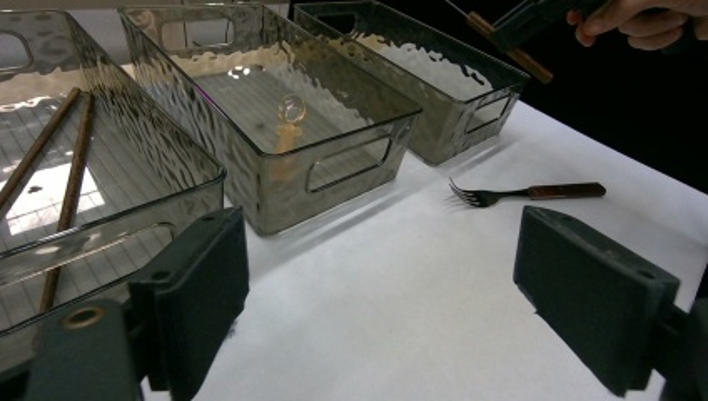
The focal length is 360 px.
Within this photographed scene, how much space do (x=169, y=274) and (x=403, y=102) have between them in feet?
0.91

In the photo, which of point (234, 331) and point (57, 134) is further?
point (57, 134)

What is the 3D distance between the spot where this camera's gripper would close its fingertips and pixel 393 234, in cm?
18.5

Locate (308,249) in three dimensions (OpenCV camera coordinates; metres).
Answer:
(-0.034, 0.036, 0.267)

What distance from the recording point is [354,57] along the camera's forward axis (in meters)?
0.40

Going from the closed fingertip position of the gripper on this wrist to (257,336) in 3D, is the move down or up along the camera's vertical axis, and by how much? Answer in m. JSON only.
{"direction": "down", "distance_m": 0.072}

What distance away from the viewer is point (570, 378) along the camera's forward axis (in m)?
0.23

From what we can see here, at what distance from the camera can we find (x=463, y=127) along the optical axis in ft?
1.20

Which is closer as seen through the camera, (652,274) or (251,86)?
(652,274)

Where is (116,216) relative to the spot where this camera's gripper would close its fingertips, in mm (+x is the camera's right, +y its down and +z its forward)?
(-117, 0, 49)

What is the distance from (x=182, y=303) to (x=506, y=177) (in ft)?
1.26

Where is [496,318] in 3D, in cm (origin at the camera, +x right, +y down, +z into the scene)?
(10.1, 8.3, 25.5)

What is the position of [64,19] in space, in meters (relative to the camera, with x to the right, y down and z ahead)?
(-0.246, -0.154, 0.305)

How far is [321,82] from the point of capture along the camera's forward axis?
1.270ft

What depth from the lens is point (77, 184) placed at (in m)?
0.26

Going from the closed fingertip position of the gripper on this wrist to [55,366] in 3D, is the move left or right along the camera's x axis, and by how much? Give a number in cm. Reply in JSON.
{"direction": "left", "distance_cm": 5.0}

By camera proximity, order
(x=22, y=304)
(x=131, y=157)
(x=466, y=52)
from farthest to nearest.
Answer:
(x=466, y=52), (x=131, y=157), (x=22, y=304)

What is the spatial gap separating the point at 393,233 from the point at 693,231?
0.34 metres

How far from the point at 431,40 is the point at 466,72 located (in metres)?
0.07

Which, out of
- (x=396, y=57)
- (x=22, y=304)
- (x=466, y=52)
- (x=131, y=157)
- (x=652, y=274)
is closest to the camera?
(x=652, y=274)

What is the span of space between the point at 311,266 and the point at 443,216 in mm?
133

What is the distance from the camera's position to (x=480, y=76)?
45.8 centimetres

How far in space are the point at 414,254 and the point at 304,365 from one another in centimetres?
12.0

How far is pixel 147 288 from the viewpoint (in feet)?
0.20

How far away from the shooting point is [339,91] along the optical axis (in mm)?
371

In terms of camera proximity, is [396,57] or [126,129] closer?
[126,129]

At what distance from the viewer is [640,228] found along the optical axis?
14.64 inches
